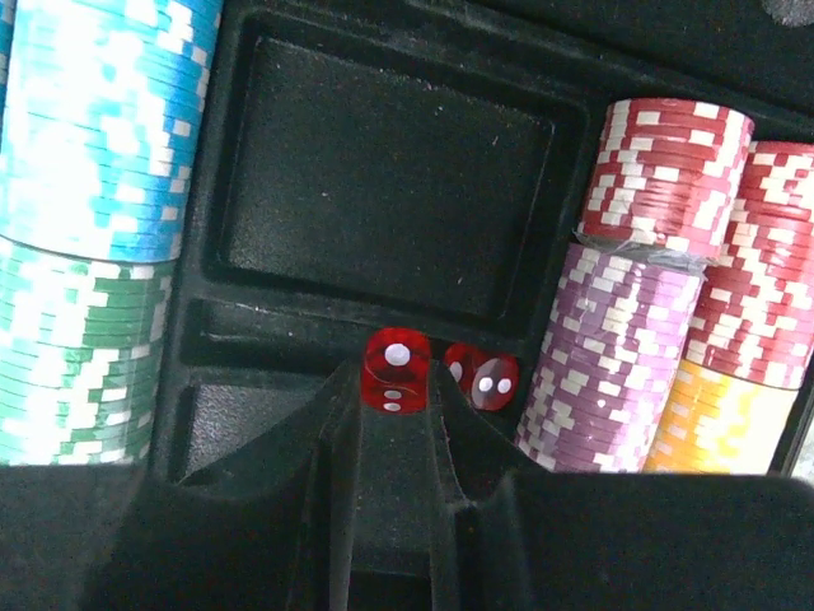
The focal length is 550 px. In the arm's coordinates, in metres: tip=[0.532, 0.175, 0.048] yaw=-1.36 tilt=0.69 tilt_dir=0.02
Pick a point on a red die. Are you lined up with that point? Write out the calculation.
Red die: at (396, 367)
Going straight down, the gripper lands at: (383, 343)
Gap right in the picture ≈ -0.001 m
Gap up in the picture ≈ 0.006 m, ignoring height (the point only appears below the landing spot because of the viewpoint)
Picture right, in the arm's axes = (cos(yaw), sin(yaw)) = (cos(-1.36), sin(-1.36)) = (0.209, -0.978)
Picture up, in the arm's axes = (-sin(yaw), cos(yaw)) = (0.978, 0.209)
Move = gap right × picture right + gap up × picture up = -0.001 × (0.209, -0.978) + 0.006 × (0.978, 0.209) = (0.006, 0.002) m
Goal = tip + move = (0.532, 0.175) + (0.006, 0.002) = (0.538, 0.177) m
Distance to move = √(0.006² + 0.002²) = 0.006 m
Lined up (within 0.02 m)? 0.006 < 0.02, so yes
